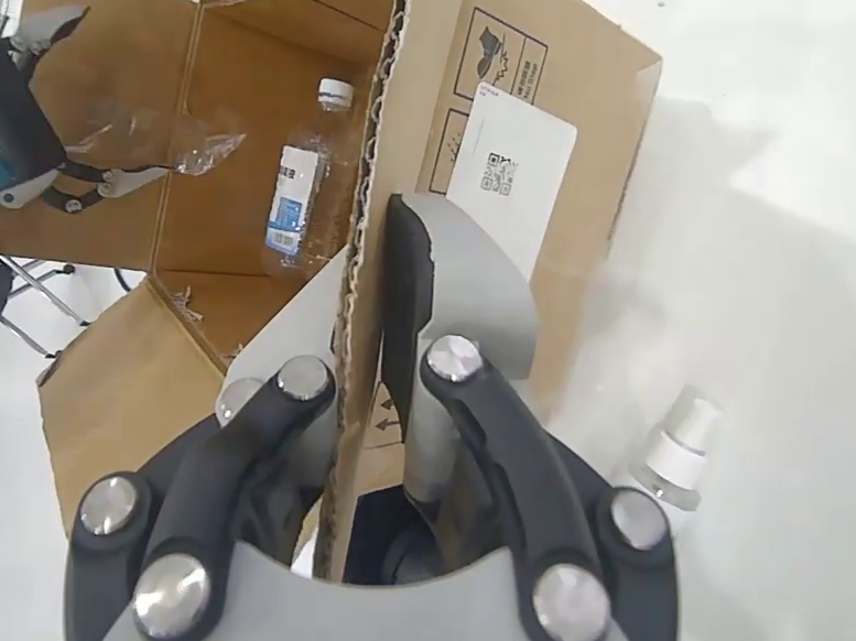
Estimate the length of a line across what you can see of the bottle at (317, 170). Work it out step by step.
True span ≈ 17.1 cm
Edge pixels: (297, 273), (336, 80)
Span in pixels = √((336 - 297)² + (273 - 80)²) = 197 px
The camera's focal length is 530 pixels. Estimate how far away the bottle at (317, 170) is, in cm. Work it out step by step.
Depth = focal length · true span / span in pixels = 530 · 17.1 / 197 = 46.0 cm
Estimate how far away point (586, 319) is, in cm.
34.0
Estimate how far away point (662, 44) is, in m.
0.331
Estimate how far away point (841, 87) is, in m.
0.260
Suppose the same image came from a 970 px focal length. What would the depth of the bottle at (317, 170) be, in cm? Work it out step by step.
Depth = focal length · true span / span in pixels = 970 · 17.1 / 197 = 84.2 cm
